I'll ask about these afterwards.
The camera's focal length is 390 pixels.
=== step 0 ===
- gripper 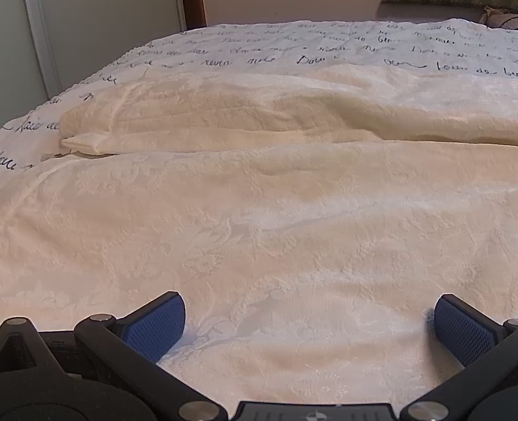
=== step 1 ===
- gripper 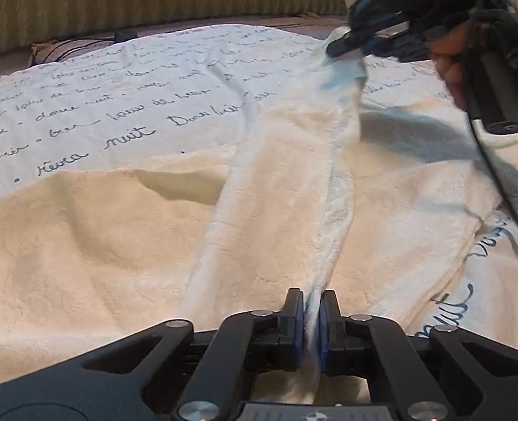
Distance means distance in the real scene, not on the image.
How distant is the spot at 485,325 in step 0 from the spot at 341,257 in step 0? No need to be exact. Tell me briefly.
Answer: About 74 mm.
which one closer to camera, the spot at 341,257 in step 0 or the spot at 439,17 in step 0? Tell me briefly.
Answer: Looks like the spot at 341,257 in step 0.
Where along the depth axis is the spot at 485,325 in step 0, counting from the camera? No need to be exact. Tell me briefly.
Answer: Roughly 97 mm from the viewpoint.
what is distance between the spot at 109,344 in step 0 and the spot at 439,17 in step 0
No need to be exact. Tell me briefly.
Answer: Close to 1533 mm.
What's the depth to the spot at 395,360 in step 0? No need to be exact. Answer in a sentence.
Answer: The spot at 395,360 in step 0 sits about 127 mm away.
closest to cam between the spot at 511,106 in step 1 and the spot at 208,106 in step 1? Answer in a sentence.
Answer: The spot at 511,106 in step 1 is the nearer one.
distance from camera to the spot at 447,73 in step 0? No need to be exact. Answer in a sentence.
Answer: The camera is 354 mm from the spot at 447,73 in step 0.
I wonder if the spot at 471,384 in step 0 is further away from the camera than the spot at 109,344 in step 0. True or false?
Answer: false
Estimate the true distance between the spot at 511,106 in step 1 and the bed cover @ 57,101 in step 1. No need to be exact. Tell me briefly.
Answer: 432 mm
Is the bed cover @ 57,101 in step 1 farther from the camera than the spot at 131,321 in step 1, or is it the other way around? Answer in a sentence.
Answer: The bed cover @ 57,101 in step 1 is deeper.
